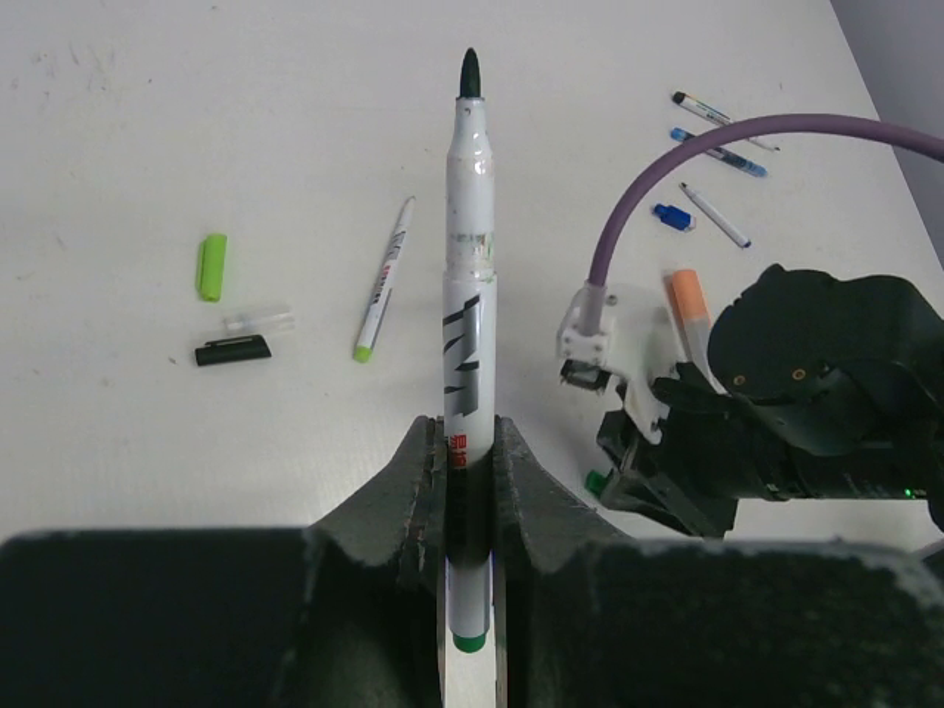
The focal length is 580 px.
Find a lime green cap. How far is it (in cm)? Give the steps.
Position in the image: (211, 258)
Edges: (207, 299), (214, 233)
Size in pixels = √((214 - 207)² + (299 - 233)²) = 66 px
Physical size ≈ 4.2 cm
Depth = focal length · physical size / size in pixels = 580 · 4.2 / 66 = 36.9 cm
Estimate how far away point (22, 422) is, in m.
0.30
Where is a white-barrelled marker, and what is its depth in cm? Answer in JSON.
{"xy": [469, 280], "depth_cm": 10.1}
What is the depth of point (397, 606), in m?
0.05
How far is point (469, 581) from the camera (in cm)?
12.4
